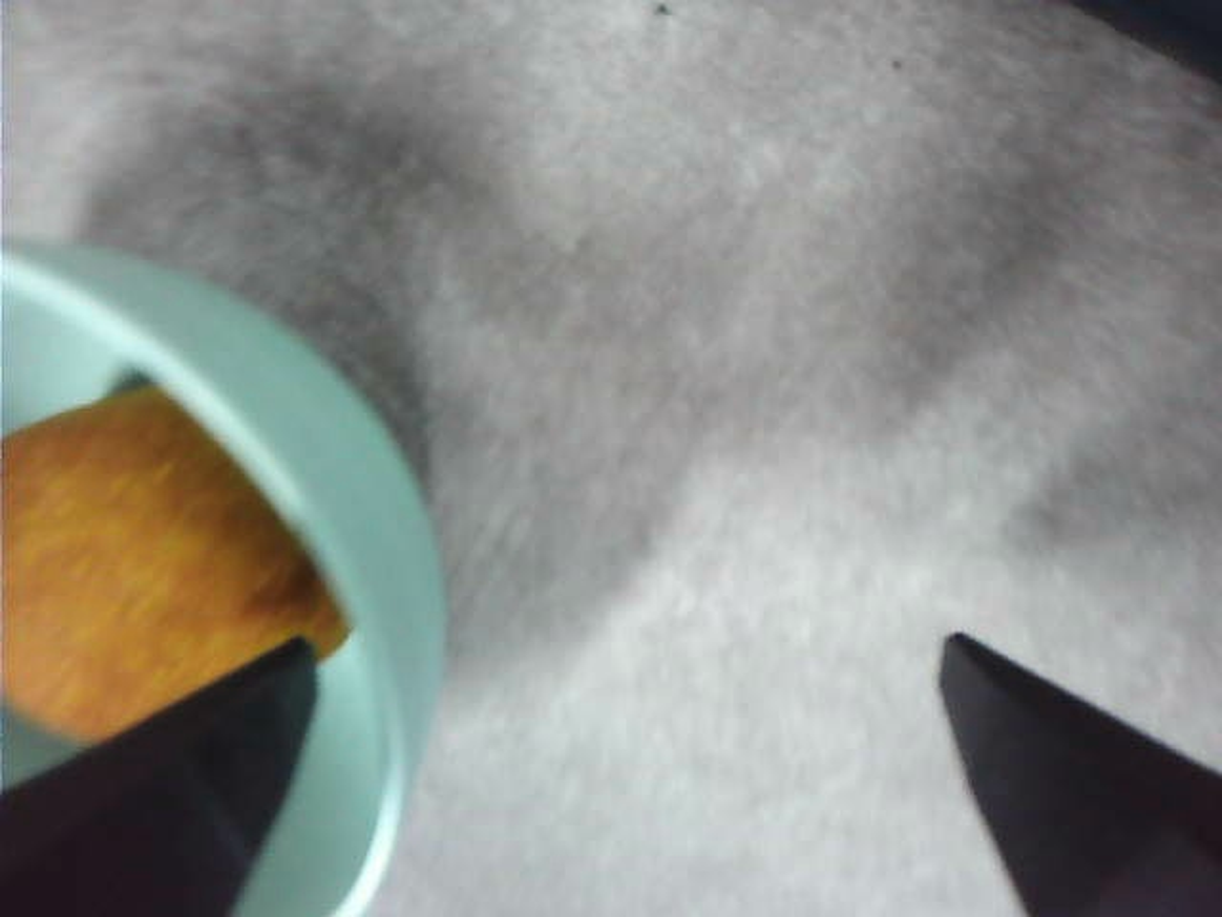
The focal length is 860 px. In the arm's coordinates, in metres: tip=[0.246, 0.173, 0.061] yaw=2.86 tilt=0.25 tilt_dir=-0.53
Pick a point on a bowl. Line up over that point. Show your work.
Bowl: at (96, 319)
Where the gripper would land: (678, 561)
Offset right in the image ≈ -0.056 m
Offset up in the image ≈ 0.049 m
Image right, in the arm's axes = (cos(yaw), sin(yaw)) = (cos(2.86), sin(2.86)) = (-0.961, 0.278)
Image up, in the arm's axes = (-sin(yaw), cos(yaw)) = (-0.278, -0.961)
Move = offset right * image right + offset up * image up = -0.056 * (-0.961, 0.278) + 0.049 * (-0.278, -0.961) = (0.040, -0.063) m
New position = tip + move = (0.246, 0.173) + (0.040, -0.063) = (0.286, 0.110) m
Distance to move = sqrt(0.040^2 + (-0.063)^2) = 0.075 m
Lined up before the move (within 0.02 m)? 0.075 >= 0.02, so no
